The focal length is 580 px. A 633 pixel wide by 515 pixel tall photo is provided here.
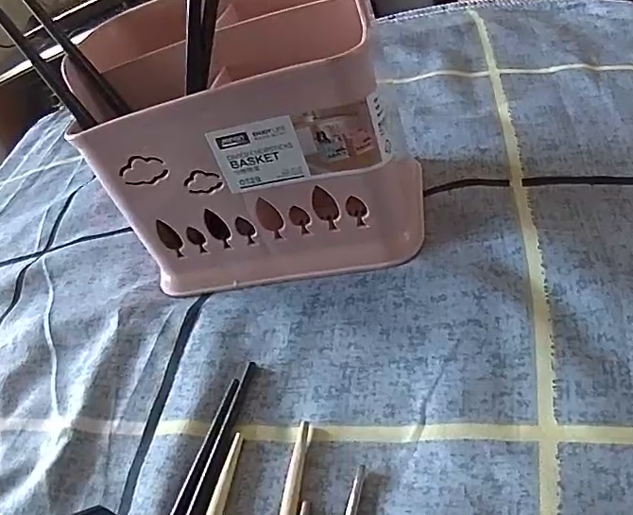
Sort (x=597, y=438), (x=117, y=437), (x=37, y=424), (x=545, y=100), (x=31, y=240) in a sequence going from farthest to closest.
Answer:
(x=31, y=240) → (x=545, y=100) → (x=37, y=424) → (x=117, y=437) → (x=597, y=438)

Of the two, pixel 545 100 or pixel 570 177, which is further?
pixel 545 100

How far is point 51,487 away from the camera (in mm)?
233

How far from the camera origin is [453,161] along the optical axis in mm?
328

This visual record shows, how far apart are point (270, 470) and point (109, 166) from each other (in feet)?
0.524

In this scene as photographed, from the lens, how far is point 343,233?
279mm

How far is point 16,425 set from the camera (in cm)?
27.2

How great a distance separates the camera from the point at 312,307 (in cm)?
27.1

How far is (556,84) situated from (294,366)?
0.276m

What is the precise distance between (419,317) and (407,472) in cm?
7.5

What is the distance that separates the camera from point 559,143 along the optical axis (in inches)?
12.43

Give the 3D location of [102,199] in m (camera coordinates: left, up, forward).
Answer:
(0.160, 0.049, 0.422)

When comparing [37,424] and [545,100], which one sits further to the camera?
[545,100]

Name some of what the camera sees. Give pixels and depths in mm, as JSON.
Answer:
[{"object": "metal chopsticks", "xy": [355, 489], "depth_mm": 193}]

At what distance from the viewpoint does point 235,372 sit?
0.835 feet

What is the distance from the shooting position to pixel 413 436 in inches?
8.02

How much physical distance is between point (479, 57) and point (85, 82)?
0.297 meters

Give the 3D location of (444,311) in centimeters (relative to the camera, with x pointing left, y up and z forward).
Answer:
(-5.5, -2.2, 24.5)
